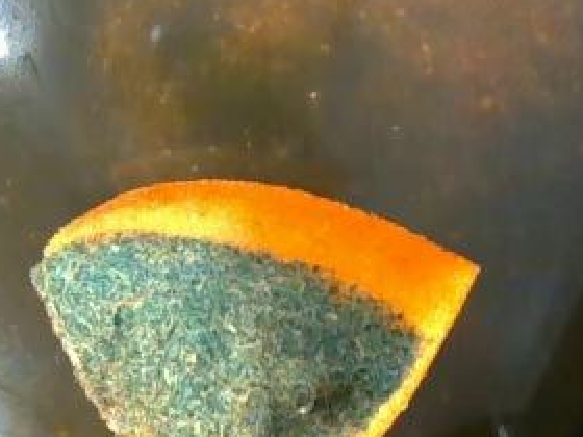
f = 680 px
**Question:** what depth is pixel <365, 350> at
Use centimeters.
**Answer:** 9.4 centimeters from the camera.

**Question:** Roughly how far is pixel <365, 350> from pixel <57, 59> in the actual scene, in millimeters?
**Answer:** I get 80 millimeters.

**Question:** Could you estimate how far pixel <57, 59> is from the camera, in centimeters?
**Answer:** I'd say 12.7 centimeters.

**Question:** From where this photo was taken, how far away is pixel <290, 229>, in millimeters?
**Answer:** About 98 millimeters from the camera.

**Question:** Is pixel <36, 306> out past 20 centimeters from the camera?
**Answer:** no

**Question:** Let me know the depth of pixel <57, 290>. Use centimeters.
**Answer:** Around 9.7 centimeters.

